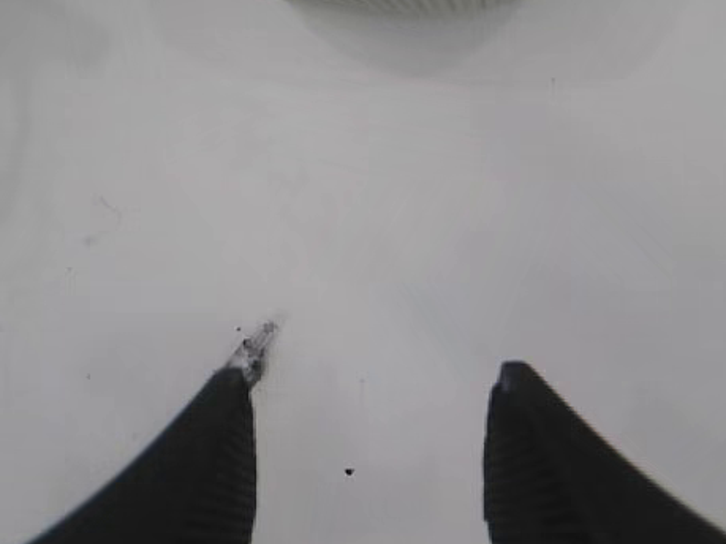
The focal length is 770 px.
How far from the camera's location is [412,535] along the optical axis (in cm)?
33.6

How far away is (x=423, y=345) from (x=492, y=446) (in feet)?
0.704

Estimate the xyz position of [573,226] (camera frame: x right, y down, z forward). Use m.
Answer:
(0.085, -0.018, 0.312)

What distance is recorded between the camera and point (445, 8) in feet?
0.889

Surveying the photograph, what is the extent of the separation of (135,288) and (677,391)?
234mm

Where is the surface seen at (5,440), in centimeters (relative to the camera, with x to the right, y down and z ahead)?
(-16.6, 7.8, 37.2)

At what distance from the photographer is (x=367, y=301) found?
332mm

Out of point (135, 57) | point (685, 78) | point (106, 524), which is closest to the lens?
point (106, 524)

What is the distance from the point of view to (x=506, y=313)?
0.320 metres

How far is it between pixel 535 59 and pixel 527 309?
10.2 centimetres

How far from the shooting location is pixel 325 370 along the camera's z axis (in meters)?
0.338

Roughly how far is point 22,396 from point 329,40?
0.216 m

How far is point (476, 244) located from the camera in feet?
1.052

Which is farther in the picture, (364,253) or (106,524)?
(364,253)

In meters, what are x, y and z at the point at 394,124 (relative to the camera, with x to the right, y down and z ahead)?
(0.013, -0.062, 0.324)

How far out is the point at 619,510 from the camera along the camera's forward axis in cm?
8.0

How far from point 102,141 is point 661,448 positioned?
0.272 meters

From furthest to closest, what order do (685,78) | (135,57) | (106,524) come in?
(135,57)
(685,78)
(106,524)

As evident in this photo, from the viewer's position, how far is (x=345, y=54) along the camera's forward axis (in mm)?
325

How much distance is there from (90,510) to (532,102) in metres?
0.267

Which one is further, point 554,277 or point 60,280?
point 60,280

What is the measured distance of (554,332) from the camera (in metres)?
0.317

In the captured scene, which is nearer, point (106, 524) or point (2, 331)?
point (106, 524)
